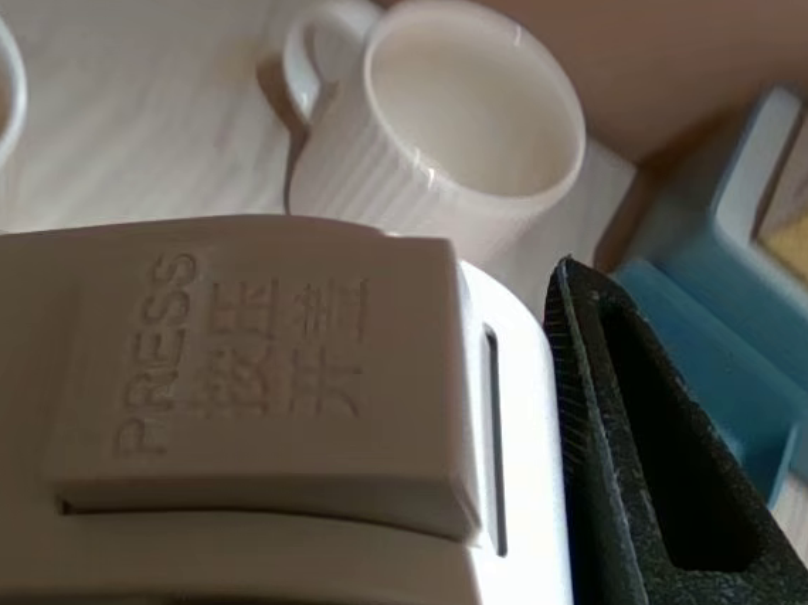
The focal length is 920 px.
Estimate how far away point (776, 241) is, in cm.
37.3
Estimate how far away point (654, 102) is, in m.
0.471
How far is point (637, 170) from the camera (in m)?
0.508
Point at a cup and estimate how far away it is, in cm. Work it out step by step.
Location: (428, 74)
Opposite edges: (286, 82), (582, 162)
Span in the image = sqrt((582 - 286)^2 + (162 - 82)^2) = 307 px
Actual span ≈ 13.1 cm
Depth = focal length * actual span / span in the image = 920 * 13.1 / 307 = 39.3 cm
